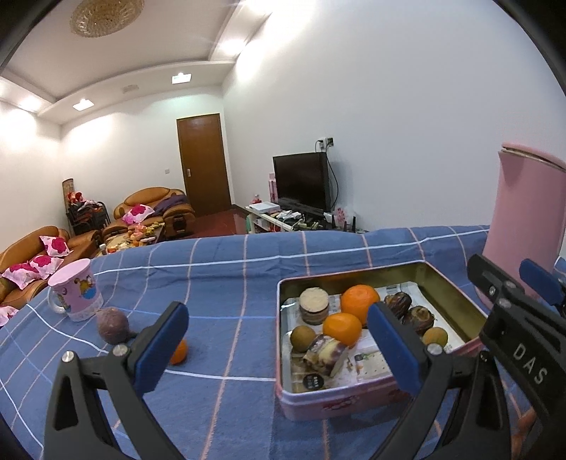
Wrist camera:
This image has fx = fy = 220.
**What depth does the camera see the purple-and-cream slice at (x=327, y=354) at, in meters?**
Approximately 0.158 meters.

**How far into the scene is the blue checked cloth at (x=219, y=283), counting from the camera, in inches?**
Approximately 12.0 inches.

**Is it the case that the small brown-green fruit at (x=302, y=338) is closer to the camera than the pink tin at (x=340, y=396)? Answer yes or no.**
No.

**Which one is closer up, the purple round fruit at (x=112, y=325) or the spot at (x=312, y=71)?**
The purple round fruit at (x=112, y=325).

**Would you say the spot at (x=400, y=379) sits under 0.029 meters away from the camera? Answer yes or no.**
No.

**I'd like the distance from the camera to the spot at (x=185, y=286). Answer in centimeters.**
Approximately 31.0 centimeters.

